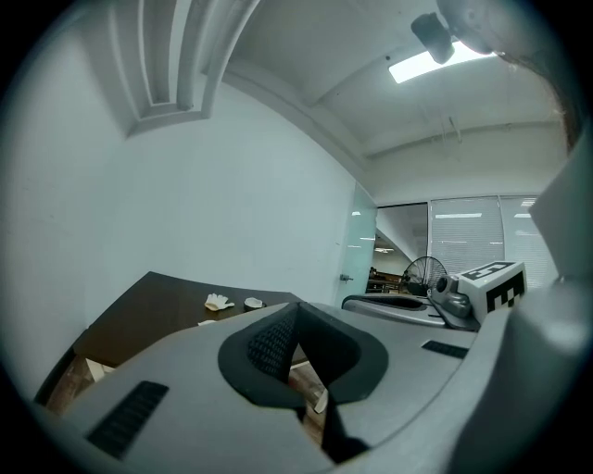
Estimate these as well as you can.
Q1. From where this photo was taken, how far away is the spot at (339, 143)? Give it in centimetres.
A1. Estimated at 232.5 centimetres.

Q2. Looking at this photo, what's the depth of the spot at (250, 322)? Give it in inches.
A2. Roughly 2.9 inches from the viewpoint.

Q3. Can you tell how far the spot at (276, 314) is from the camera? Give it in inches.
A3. About 3.5 inches.

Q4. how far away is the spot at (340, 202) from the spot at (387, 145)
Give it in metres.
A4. I'd say 1.937 metres.

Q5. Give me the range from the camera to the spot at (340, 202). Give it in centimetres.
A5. Approximately 201.3 centimetres.

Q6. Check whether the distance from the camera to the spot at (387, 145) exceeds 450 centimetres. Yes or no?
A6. No

